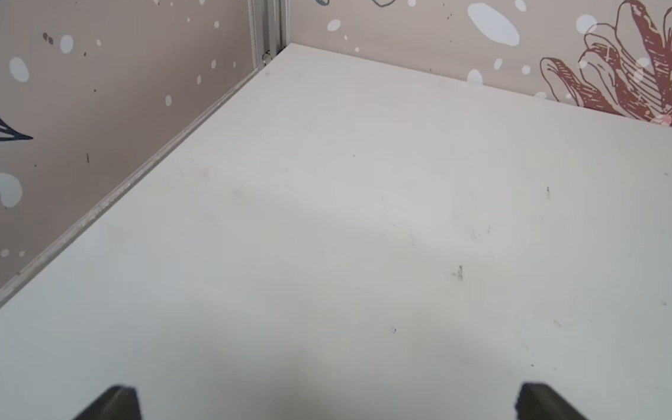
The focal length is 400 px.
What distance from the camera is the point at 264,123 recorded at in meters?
0.358

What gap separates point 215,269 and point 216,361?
0.183ft

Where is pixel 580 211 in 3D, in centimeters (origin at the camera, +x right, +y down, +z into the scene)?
(18.2, 0.0, 30.1)

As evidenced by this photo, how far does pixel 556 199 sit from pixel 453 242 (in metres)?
0.099

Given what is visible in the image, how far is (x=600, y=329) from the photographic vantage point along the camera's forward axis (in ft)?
0.774

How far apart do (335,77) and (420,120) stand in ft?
0.356

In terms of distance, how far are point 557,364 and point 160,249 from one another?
240 millimetres

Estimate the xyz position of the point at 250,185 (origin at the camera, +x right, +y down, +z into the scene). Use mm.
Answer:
(-65, -19, 302)

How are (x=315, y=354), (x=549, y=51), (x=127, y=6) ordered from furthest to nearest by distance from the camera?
(x=549, y=51) → (x=127, y=6) → (x=315, y=354)

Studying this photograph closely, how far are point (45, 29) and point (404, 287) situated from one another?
28.9cm

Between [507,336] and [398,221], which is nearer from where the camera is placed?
[507,336]

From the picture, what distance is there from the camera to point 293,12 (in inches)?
19.66

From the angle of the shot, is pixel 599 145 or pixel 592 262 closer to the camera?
pixel 592 262

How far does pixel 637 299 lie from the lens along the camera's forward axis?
0.251 m

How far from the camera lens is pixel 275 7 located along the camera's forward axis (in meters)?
0.482

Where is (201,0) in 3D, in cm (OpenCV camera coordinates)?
(-13.9, -20.3, 39.3)

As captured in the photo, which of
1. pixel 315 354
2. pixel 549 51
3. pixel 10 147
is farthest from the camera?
pixel 549 51

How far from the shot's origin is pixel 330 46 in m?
0.510

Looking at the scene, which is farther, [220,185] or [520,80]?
[520,80]

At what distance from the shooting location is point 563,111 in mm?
401

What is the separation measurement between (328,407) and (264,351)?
0.043 m

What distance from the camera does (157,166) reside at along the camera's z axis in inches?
12.29

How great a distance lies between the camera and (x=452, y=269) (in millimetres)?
258
